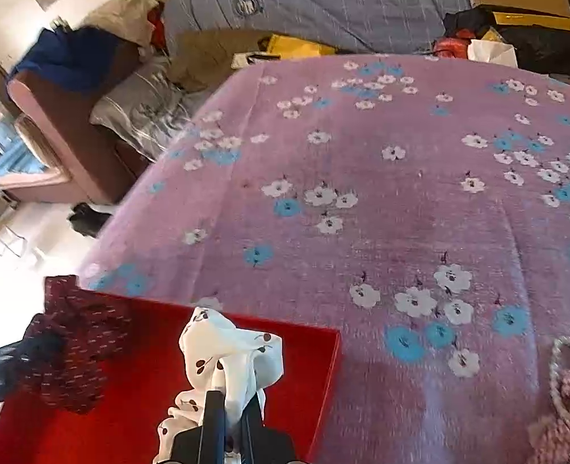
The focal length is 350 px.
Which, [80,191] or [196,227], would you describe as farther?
[80,191]

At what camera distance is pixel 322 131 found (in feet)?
1.202

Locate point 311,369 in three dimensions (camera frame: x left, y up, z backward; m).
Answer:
(-0.017, -0.080, -0.194)

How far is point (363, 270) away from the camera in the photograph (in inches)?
9.43

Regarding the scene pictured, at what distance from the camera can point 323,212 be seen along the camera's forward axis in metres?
0.284

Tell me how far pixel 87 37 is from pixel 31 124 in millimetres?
506

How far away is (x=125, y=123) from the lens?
1.365 metres

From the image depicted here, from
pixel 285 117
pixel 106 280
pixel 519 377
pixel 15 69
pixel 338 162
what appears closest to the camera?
pixel 519 377

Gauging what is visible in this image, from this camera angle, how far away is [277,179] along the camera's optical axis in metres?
0.326

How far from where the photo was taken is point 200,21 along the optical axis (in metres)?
1.454

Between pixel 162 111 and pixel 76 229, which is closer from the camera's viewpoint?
pixel 162 111

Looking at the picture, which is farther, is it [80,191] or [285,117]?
[80,191]

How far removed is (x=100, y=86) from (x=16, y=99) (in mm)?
409

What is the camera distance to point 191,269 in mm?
275

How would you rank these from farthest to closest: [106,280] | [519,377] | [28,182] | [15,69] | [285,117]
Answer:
[28,182] → [15,69] → [285,117] → [106,280] → [519,377]

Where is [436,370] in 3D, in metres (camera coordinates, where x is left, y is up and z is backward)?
(-0.093, -0.076, -0.182)

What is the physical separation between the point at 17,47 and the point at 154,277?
3.384 meters

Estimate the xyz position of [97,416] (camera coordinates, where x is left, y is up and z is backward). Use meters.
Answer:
(0.130, -0.126, -0.193)

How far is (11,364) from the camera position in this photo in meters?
0.124

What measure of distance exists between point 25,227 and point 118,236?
2406mm

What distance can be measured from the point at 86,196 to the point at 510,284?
2001 millimetres

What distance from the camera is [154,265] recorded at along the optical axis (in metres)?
0.286

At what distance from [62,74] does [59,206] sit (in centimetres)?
113.3
